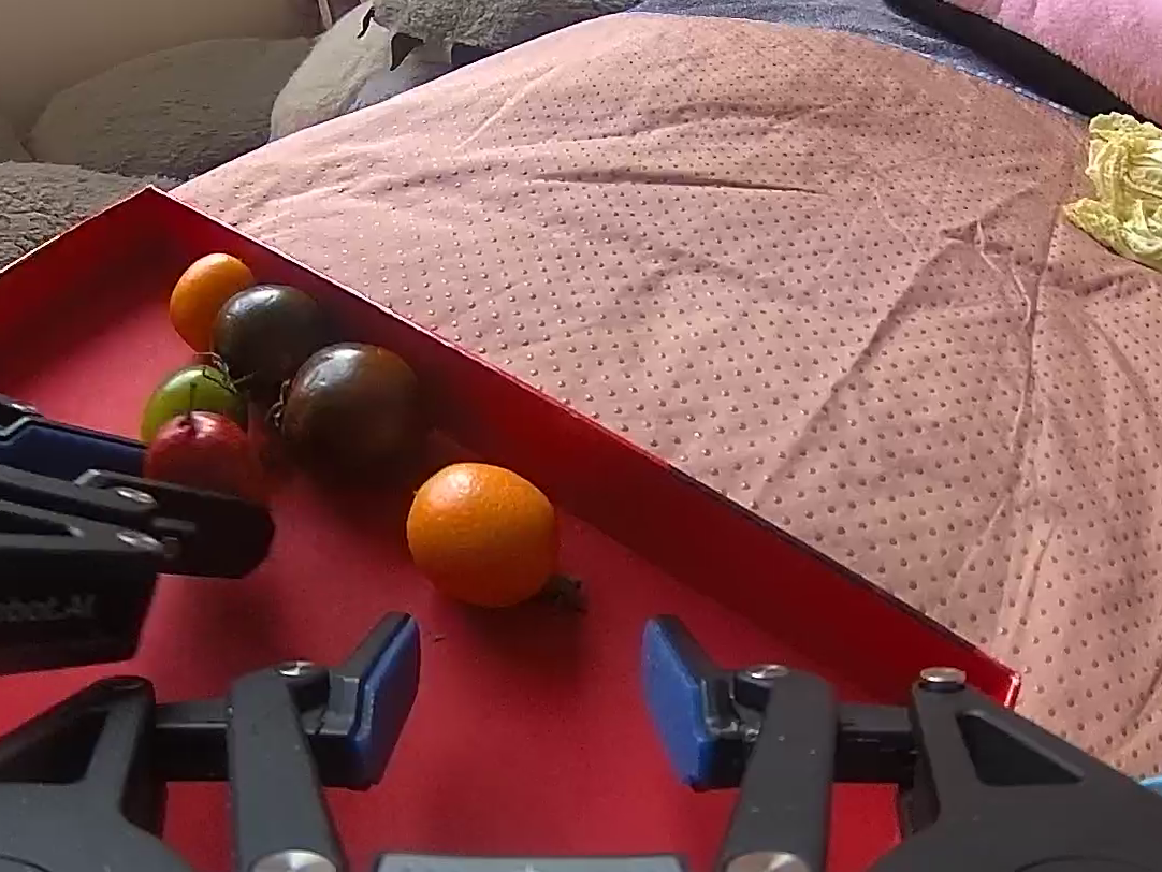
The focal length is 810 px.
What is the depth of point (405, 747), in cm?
17.2
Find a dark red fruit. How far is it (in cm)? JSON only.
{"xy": [197, 448], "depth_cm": 17.1}
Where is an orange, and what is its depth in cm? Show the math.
Location: (482, 531)
Edge pixels: (407, 534), (557, 534)
Size in the image = 557 - 407 = 150 px
Physical size ≈ 3.5 cm
Distance from the camera = focal length · physical size / size in the image = 810 · 3.5 / 150 = 18.9 cm
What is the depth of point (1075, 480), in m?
0.212
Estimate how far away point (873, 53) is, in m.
0.399
